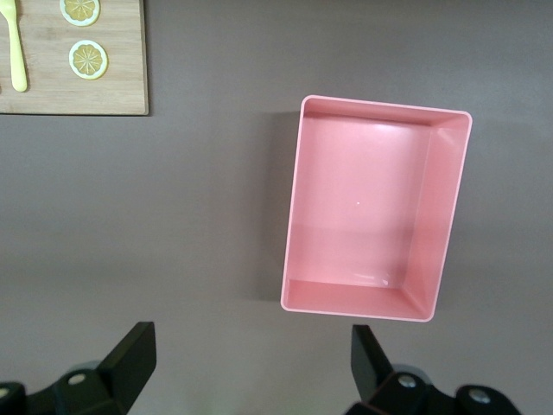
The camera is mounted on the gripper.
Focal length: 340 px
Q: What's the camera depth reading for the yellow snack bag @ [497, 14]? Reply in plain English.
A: I don't see a yellow snack bag.
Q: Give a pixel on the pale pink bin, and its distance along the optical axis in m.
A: [441, 216], 0.513 m
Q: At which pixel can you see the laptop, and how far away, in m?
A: I can't tell, because I don't see any laptop.
